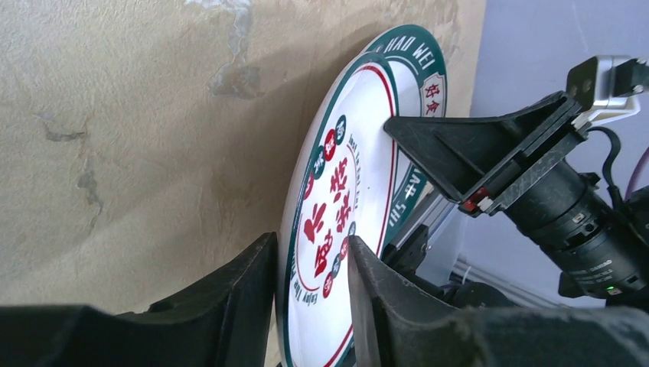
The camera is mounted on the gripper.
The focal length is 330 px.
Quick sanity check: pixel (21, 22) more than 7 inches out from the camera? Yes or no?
No
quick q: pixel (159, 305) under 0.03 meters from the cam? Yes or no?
No
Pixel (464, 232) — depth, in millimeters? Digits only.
674
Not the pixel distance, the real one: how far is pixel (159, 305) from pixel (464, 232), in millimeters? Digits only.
683
